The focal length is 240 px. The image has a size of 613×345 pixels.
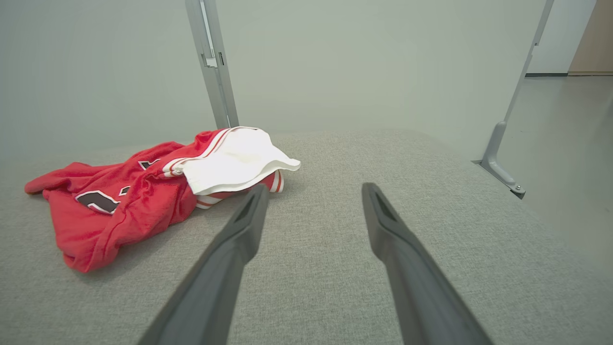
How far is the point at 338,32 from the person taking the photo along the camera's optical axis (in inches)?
26.74

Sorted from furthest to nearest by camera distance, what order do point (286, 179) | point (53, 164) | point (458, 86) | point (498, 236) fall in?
1. point (458, 86)
2. point (53, 164)
3. point (286, 179)
4. point (498, 236)

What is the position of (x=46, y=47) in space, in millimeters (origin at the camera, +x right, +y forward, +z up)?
(-732, 618, 353)

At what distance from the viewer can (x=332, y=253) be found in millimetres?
230

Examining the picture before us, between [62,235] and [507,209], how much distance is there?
0.501 metres

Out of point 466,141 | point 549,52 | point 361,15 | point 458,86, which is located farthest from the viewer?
point 549,52

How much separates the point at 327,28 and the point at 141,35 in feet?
1.714

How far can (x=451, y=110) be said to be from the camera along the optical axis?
82.9cm

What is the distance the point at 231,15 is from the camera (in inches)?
25.13

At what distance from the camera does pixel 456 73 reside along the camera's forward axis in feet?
2.498

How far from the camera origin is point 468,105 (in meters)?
0.823

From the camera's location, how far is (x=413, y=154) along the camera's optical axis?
1.319ft

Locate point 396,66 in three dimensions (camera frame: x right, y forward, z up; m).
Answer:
(0.291, 0.740, 0.333)

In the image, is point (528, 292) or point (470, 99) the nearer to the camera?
point (528, 292)

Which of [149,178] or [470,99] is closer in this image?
[149,178]

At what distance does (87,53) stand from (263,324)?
2.860ft

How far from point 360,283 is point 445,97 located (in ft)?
2.685

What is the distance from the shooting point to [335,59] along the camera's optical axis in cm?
71.7

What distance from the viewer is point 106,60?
0.654m

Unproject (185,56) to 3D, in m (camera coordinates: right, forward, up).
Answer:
(-0.346, 0.671, 0.334)

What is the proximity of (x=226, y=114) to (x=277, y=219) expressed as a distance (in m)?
0.609

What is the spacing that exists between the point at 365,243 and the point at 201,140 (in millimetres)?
251

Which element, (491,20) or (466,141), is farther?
(466,141)
